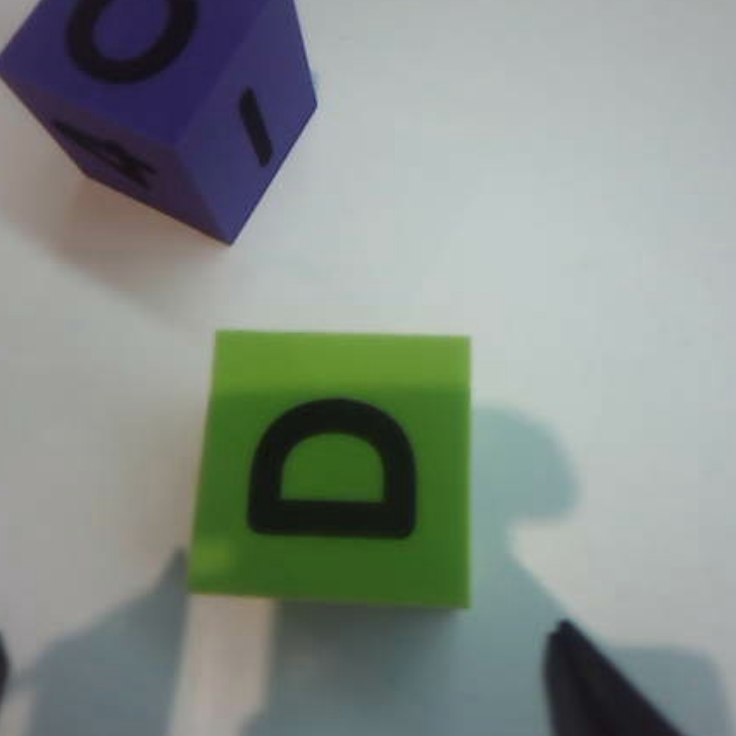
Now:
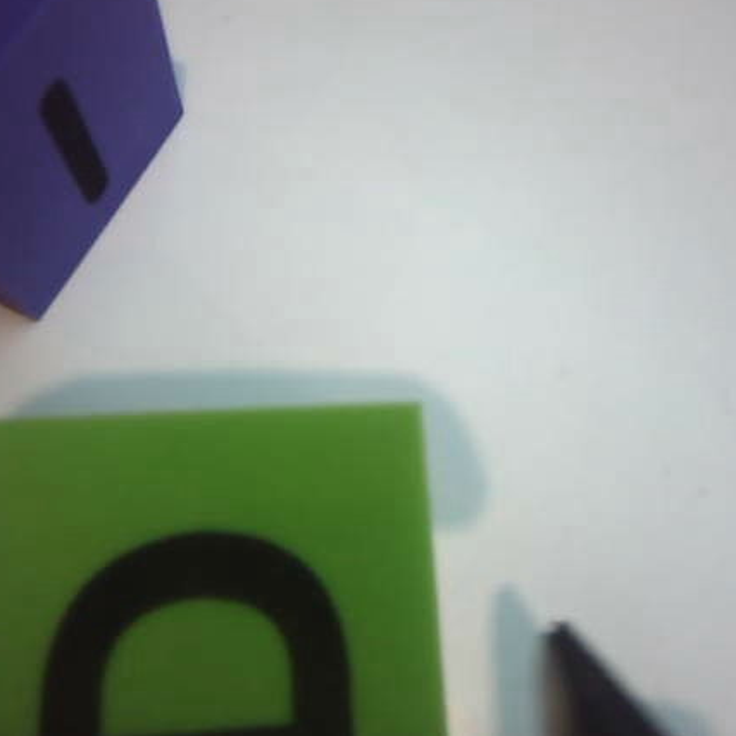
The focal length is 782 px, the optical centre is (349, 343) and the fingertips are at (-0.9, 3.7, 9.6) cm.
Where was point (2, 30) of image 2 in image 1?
[219, 60]
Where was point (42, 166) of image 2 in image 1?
[238, 141]
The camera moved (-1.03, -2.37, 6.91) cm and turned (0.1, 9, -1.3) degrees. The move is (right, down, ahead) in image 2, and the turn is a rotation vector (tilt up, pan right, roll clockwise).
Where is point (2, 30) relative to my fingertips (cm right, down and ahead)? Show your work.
In image 1: (219, 60)
Lens distortion: small
With the camera's turn undone = (219, 60) rotated by (-0.1, -9, 1.3) degrees = (95, 46)
Parallax in x = 95 - 2 = 93 px
Pixels from centre = 95 - 349 = -254 px
Depth = (focal length × move right - pixels from centre × move ahead) / parallax = (782 × (-1.03) - (-254) × 6.91) / 93 = (-805.46 - (-1755.14)) / 93 = 949.68 / 93 = 10.2 cm
Right of the camera = (x - centre x) × depth / focal length = (2 - 349) × 10.2 / 782 = -4.5 cm
Down from the camera = (y - centre y) × depth / focal length = (30 - 343) × 10.2 / 782 = -4.1 cm
From the fingertips = (right, down, depth) - fingertips = (-4.5, -4.1, 10.2) - (-0.9, 3.7, 9.6) = (-3.6, -7.8, 0.6) cm
If I closed now, would that point be between the fingertips? no
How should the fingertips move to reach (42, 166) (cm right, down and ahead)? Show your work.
In image 1: (238, 141)
Lens distortion: small
With the camera's turn undone = (238, 141) rotated by (-0.1, -9, 1.3) degrees = (114, 131)
Parallax in x = 114 - 42 = 72 px
Pixels from centre = 114 - 349 = -235 px
Depth = (focal length × move right - pixels from centre × move ahead) / parallax = (782 × (-1.03) - (-235) × 6.91) / 72 = (-805.46 - (-1623.85)) / 72 = 818.39 / 72 = 11.4 cm
Right of the camera = (x - centre x) × depth / focal length = (42 - 349) × 11.4 / 782 = -4.5 cm
Down from the camera = (y - centre y) × depth / focal length = (166 - 343) × 11.4 / 782 = -2.6 cm
From the fingertips = (right, down, depth) - fingertips = (-4.5, -2.6, 11.4) - (-0.9, 3.7, 9.6) = (-3.6, -6.3, 1.8) cm
If I closed now, would that point be between the fingertips? no
